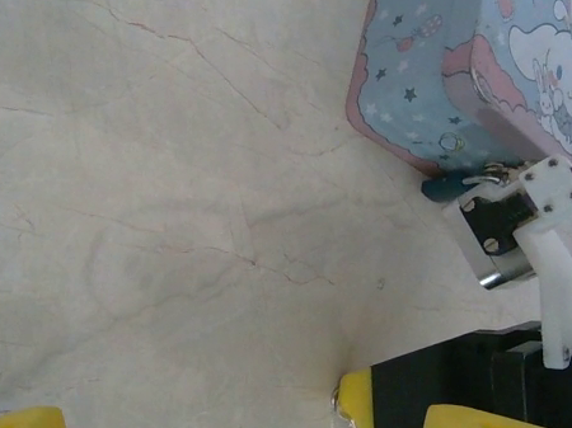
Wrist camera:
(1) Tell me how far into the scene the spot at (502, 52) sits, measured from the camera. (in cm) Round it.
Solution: 23 centimeters
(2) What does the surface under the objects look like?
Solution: It is a pale, marble-like surface with thin reddish-brown veins.
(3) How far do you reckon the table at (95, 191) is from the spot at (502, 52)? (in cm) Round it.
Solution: 19 centimeters
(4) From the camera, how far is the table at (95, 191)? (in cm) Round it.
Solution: 19 centimeters
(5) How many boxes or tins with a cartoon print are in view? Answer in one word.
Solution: One
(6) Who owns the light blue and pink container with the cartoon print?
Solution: I can't tell from the photo who owns it.
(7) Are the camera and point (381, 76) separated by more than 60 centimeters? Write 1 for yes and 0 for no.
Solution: 0
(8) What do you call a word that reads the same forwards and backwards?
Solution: A palindrome
